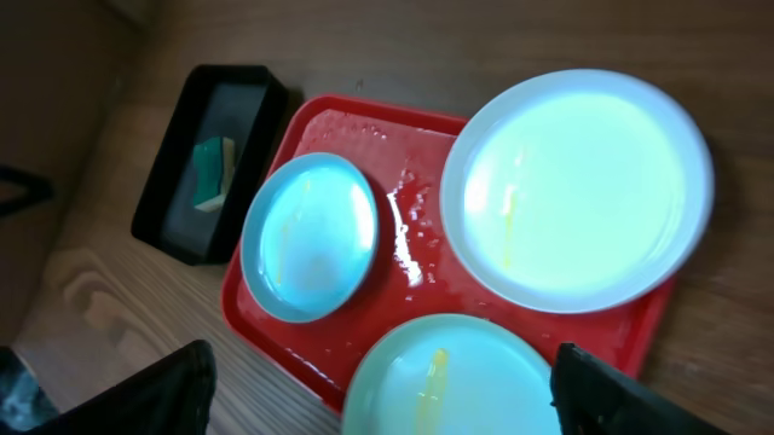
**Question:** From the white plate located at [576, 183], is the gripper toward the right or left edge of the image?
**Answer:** left

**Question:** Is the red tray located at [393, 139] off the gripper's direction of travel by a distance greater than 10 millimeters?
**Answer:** Yes

